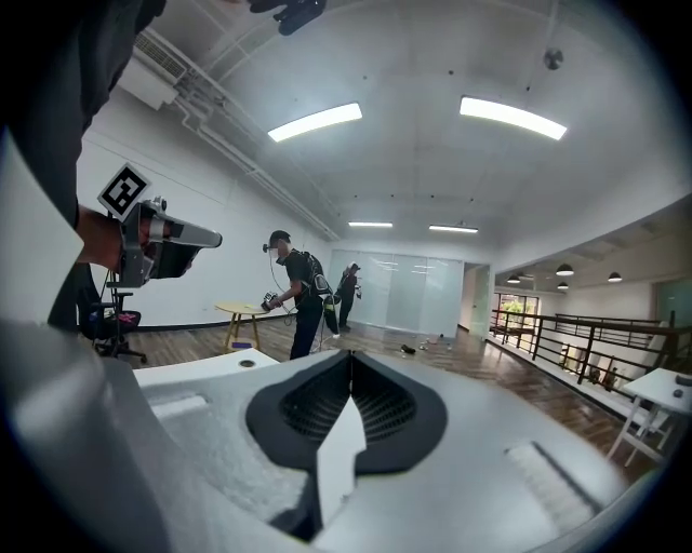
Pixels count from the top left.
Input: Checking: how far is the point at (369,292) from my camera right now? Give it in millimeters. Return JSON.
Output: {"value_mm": 4706}
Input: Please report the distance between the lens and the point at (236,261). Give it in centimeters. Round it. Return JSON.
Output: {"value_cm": 241}
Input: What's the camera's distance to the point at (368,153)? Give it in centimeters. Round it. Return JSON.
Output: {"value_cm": 252}
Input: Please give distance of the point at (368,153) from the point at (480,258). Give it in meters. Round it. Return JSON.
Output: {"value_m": 3.86}
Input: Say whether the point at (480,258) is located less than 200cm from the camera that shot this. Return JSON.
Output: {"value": false}
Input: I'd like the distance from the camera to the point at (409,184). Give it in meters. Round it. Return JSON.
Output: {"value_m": 3.16}
